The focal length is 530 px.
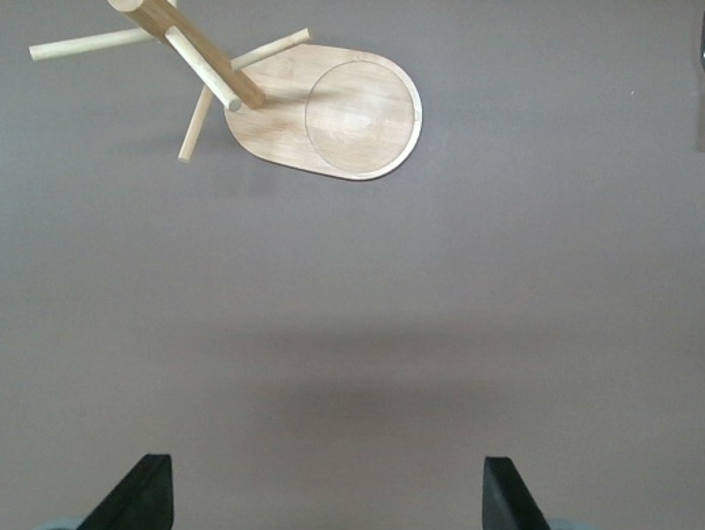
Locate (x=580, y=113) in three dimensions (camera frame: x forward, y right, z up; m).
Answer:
(0.561, 0.246, 0.163)

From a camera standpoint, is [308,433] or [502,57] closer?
[502,57]

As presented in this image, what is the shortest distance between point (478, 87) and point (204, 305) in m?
0.391

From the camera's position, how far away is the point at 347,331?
0.604 metres

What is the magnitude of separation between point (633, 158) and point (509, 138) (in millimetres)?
135

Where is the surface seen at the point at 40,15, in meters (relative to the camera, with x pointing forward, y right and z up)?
(0.593, -0.349, 0.279)

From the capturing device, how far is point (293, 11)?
0.573 m

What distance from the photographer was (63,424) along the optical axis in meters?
0.641

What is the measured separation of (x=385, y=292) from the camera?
0.596 meters

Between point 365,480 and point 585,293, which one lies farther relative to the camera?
point 365,480

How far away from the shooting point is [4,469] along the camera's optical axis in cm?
65.2

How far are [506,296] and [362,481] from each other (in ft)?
0.903

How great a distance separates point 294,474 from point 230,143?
392 mm

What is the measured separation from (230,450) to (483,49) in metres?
0.538

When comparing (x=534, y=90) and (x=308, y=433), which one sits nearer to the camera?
(x=534, y=90)

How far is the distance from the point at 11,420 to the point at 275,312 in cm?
35.6

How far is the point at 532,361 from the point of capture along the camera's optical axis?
0.592 m

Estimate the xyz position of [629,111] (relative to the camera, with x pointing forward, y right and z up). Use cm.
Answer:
(55.7, 29.7, 16.5)

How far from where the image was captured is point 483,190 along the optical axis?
0.577 metres

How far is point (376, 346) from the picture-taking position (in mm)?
603

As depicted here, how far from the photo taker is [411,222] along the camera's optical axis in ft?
1.924
